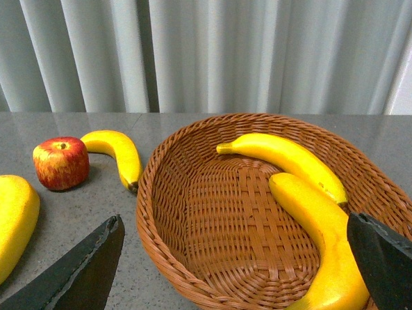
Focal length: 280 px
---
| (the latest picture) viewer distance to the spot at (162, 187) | 31.0 centimeters. |
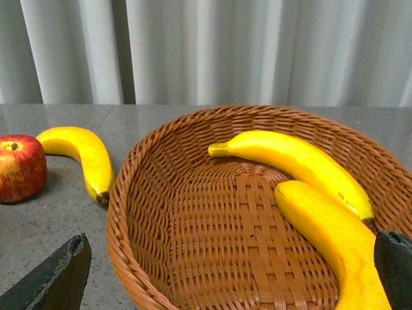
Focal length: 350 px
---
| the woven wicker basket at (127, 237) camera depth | 23.1 centimeters. |
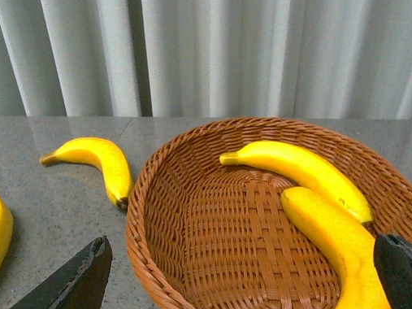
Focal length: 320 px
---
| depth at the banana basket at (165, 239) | 29.0 centimeters. |
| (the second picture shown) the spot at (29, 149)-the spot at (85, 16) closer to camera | The spot at (29, 149). |
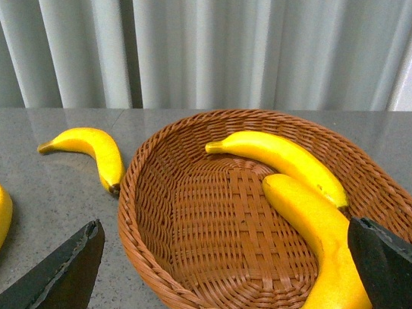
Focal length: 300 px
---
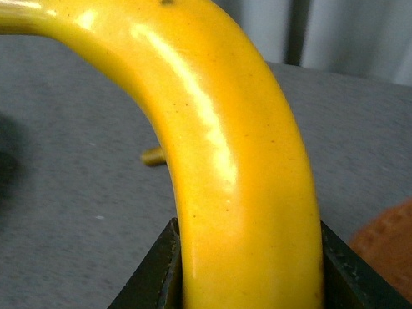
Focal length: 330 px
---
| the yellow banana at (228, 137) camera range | 7.4 centimeters. |
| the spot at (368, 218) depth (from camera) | 28.6 centimeters. |
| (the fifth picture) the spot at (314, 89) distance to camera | 40.0 centimeters. |
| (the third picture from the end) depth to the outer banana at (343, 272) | 24.0 centimeters. |
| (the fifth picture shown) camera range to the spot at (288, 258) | 7.1 centimeters. |
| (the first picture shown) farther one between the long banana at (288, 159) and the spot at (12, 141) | The spot at (12, 141). |
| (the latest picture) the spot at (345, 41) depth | 41.2 centimeters. |
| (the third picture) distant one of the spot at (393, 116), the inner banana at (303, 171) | The spot at (393, 116). |
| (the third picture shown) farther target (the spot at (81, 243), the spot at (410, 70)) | The spot at (410, 70). |
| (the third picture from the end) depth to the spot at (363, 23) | 57.4 centimeters. |
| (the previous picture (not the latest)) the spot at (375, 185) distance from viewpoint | 30.5 centimeters. |
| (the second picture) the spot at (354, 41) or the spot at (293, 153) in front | The spot at (293, 153). |
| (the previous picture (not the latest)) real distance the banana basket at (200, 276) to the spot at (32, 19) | 59.2 centimeters. |
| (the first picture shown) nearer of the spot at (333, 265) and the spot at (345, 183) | The spot at (333, 265). |
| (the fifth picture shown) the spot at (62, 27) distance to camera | 9.2 centimeters. |
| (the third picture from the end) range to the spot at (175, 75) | 63.9 centimeters. |
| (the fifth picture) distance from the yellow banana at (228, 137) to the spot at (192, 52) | 2.2 centimeters. |
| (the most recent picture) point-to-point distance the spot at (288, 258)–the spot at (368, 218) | 25.0 centimeters. |
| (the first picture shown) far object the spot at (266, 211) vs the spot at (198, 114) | The spot at (198, 114). |
